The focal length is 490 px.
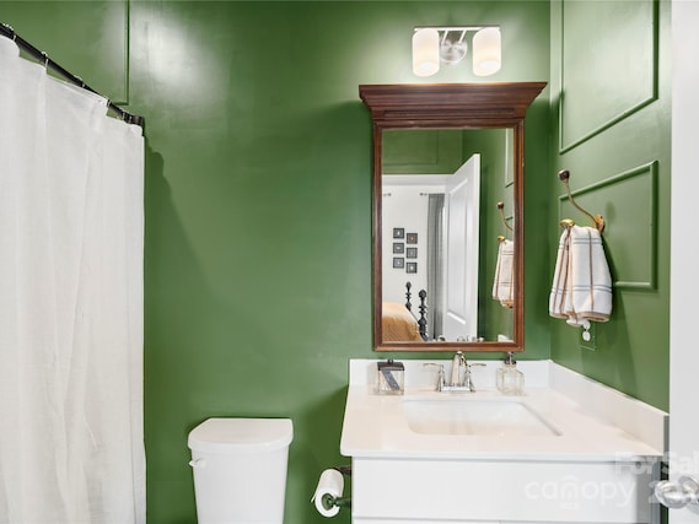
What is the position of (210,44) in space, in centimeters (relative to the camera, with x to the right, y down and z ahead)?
(-57, -89, 201)

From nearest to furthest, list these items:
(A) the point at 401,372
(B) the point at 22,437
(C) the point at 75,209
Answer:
(B) the point at 22,437 < (C) the point at 75,209 < (A) the point at 401,372

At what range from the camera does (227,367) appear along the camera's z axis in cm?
201

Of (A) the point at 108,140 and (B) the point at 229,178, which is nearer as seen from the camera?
(A) the point at 108,140

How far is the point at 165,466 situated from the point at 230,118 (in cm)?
146

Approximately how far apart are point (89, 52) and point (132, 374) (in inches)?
52.6

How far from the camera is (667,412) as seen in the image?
1213 millimetres

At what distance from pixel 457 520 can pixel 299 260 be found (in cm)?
111

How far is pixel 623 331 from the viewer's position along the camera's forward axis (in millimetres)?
1411

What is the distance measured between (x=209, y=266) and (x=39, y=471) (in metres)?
0.93

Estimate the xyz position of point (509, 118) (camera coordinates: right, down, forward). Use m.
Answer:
(0.62, -0.56, 1.91)

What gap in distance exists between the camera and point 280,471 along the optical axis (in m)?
1.78

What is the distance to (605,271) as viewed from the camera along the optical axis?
1.46 metres

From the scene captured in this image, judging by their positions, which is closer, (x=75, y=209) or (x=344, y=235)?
(x=75, y=209)

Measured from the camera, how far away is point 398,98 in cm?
185

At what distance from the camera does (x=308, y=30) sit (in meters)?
1.99

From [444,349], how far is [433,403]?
0.84 feet

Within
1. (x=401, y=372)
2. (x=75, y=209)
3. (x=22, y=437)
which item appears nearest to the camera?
(x=22, y=437)

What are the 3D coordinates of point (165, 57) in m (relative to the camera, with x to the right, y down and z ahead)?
(-0.76, -0.85, 2.03)

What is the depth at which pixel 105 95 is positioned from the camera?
2.03 metres

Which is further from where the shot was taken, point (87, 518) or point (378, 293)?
point (378, 293)

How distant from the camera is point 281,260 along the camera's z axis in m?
2.00

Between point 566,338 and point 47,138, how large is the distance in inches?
70.5
